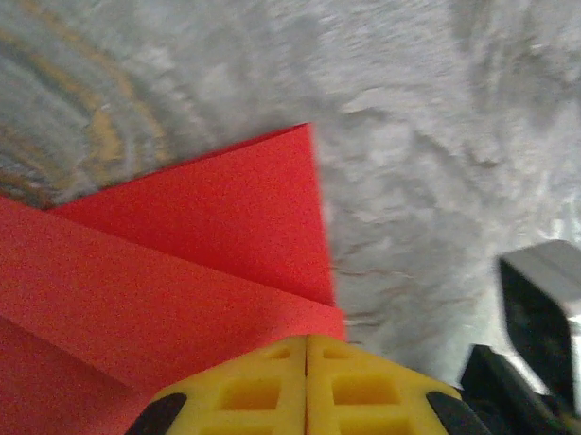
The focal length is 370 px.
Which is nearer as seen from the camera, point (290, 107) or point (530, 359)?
point (290, 107)

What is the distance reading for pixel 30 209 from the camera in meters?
0.066

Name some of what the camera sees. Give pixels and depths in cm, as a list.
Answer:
- paper [181, 272]: 8.2 cm

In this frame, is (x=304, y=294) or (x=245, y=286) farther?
(x=304, y=294)

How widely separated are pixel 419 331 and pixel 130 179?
0.150 meters

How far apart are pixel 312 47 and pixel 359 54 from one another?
19 millimetres

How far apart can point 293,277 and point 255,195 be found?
0.029 metres

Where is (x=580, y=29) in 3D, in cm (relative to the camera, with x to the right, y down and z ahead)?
(17.8, -11.6, 22.2)

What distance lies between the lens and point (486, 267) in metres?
0.211

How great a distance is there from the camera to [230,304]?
0.297ft

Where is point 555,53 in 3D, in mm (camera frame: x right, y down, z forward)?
(152, -94, 206)

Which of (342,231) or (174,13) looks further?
(342,231)

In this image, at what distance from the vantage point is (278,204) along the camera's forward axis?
0.101m

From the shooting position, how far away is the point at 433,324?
0.184 metres

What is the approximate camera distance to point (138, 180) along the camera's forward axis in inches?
3.10

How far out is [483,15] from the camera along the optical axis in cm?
15.0

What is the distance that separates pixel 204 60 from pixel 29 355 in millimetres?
70

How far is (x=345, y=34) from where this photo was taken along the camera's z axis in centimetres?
10.7
